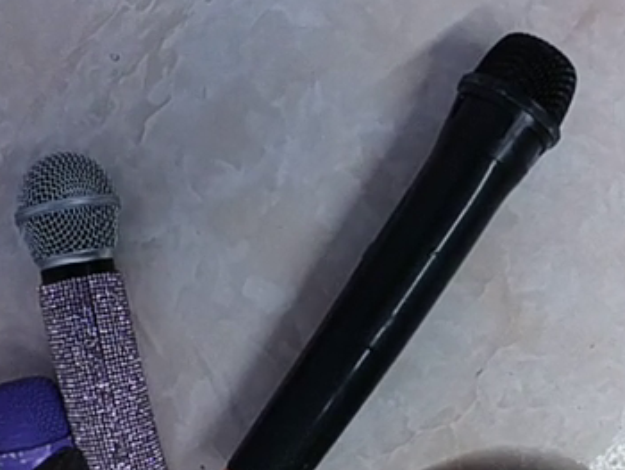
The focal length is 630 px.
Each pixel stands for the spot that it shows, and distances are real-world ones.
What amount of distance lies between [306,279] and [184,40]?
0.443 feet

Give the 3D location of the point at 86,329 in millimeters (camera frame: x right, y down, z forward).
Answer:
(-98, 42, 261)

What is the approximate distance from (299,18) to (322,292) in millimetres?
134

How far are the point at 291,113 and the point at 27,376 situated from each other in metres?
0.194

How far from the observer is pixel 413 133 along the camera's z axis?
291 mm

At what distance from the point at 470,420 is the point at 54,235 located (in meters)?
0.204

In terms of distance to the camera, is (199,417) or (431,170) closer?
(431,170)

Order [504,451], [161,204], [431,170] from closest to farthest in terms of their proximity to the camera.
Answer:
[431,170], [504,451], [161,204]

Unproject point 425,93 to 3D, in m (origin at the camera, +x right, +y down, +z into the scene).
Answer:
(0.054, -0.067, 0.292)

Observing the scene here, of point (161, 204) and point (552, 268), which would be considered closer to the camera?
point (552, 268)

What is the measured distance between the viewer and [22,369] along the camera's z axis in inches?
12.05

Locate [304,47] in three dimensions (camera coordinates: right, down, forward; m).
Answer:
(-0.004, -0.091, 0.300)

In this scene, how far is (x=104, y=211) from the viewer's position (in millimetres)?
272

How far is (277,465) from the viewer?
0.851 ft

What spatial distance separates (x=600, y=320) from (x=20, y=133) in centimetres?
31.1

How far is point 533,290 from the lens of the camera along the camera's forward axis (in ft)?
0.920

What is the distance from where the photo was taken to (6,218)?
1.023 feet

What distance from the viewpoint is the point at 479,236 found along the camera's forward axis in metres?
0.285

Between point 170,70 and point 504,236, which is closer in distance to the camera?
point 504,236

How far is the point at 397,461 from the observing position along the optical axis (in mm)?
283

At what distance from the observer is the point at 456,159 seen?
0.250 meters

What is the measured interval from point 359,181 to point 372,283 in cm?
5.7

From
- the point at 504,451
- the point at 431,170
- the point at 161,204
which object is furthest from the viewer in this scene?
the point at 161,204
